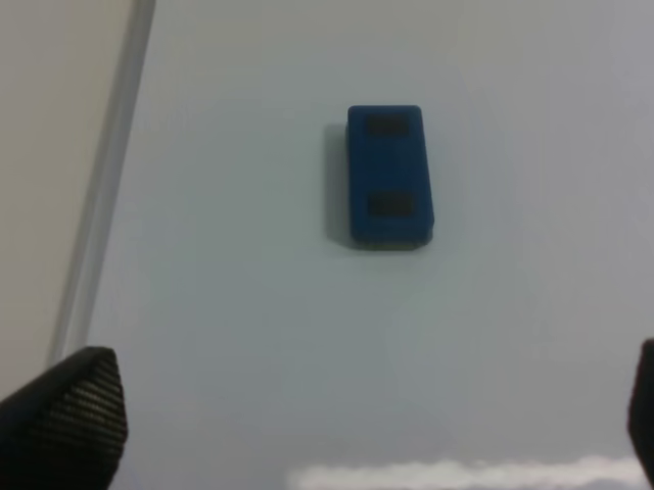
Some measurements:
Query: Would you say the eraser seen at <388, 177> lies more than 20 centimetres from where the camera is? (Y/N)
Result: Y.
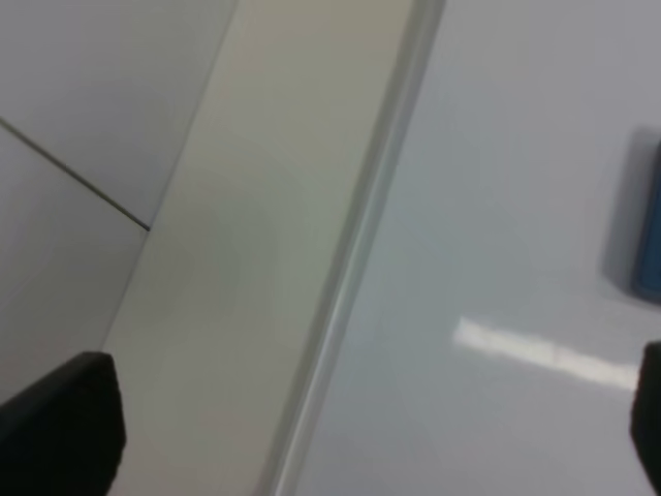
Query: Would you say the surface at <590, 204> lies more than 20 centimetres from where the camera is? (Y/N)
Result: Y.
